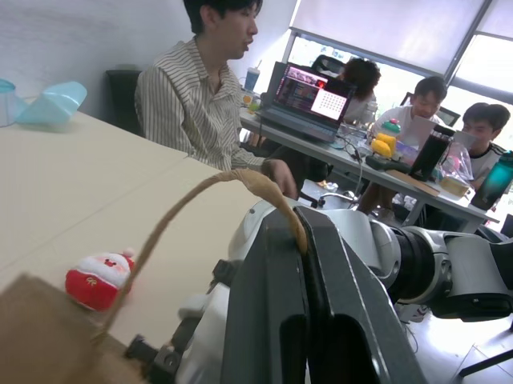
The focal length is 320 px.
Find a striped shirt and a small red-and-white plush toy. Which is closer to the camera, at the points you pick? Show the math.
Striped shirt: pixel (186, 118), depth ≈ 89.5 cm
Small red-and-white plush toy: pixel (94, 282), depth ≈ 27.5 cm
Depths: 27.5 < 89.5
Answer: small red-and-white plush toy
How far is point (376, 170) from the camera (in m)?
1.077
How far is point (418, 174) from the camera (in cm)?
108.9
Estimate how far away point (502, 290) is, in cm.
25.7
